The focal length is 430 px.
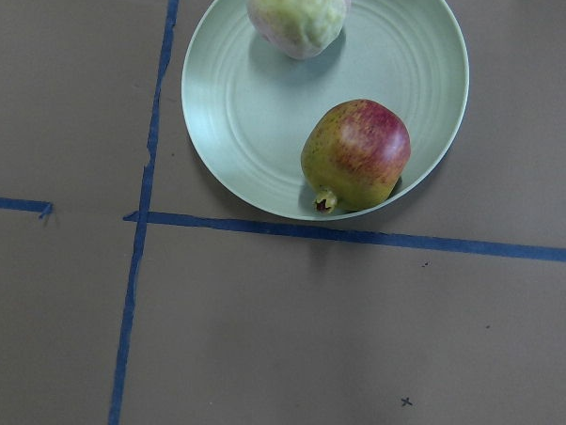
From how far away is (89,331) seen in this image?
38.4cm

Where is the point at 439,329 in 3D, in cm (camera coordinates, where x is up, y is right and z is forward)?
(-9.2, 12.3, 34.2)

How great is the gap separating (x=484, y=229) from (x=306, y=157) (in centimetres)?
15.7

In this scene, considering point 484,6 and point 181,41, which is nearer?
point 484,6

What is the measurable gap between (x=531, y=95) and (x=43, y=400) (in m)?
0.489

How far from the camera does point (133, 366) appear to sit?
37.5cm

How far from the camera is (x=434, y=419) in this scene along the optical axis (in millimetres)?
336

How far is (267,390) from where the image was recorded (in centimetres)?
35.6

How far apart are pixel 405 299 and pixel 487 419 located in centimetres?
10.7

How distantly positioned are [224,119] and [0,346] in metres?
0.289

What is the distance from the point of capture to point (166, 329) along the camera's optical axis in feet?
1.226

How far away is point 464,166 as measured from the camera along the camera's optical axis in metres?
0.353

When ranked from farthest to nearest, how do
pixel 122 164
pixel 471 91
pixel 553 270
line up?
pixel 122 164
pixel 471 91
pixel 553 270

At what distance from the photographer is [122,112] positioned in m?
0.402

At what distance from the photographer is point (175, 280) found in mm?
377

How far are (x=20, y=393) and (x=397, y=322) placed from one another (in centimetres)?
33.6

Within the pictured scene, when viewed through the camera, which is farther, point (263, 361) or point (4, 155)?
point (4, 155)

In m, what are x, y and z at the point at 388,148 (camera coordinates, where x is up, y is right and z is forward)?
(0.043, 0.070, 0.288)

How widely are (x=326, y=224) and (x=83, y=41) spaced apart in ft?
0.955

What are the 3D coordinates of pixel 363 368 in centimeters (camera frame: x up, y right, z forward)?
(-12.4, 6.4, 34.7)

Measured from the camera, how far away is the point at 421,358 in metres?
0.342

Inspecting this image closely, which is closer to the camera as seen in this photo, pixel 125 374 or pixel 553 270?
pixel 553 270

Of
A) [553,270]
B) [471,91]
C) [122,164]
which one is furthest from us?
[122,164]
